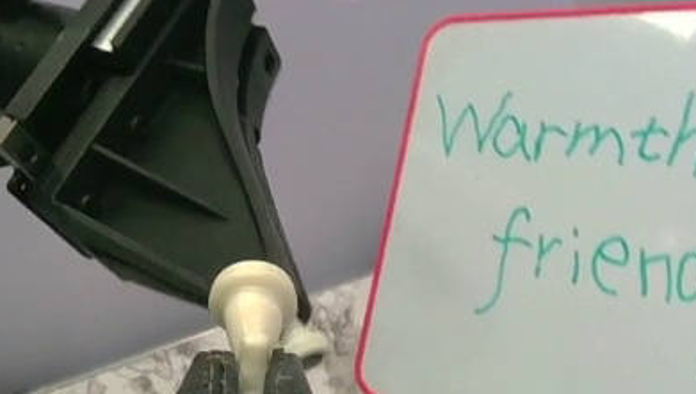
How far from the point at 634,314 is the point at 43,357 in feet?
1.749

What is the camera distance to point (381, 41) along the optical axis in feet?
2.521

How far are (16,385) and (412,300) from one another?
0.411 m

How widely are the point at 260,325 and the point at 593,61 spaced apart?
46.0cm

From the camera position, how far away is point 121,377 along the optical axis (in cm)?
68.3

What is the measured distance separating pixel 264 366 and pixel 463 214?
1.480 feet

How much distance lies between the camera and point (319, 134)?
2.528ft

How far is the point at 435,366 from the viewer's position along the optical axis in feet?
1.812

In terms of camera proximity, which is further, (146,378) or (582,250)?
(146,378)

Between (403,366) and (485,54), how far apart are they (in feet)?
0.781

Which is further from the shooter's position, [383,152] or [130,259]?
[383,152]

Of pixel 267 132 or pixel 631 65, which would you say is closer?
pixel 631 65

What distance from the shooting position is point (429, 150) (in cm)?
60.0

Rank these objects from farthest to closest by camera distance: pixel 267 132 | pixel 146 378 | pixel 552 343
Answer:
pixel 267 132, pixel 146 378, pixel 552 343

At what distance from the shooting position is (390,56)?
77.7 centimetres

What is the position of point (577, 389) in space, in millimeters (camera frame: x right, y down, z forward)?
(146, 124, 498)

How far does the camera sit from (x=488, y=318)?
54.2 cm

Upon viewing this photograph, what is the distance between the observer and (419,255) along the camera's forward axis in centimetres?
58.3

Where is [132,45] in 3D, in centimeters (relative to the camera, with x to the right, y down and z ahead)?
(-6.7, -4.6, 23.8)

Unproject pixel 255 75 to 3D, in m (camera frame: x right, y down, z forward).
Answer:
(-0.033, -0.042, 0.273)

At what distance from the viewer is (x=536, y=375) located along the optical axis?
514mm

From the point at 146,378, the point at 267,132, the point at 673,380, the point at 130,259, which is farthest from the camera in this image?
the point at 267,132
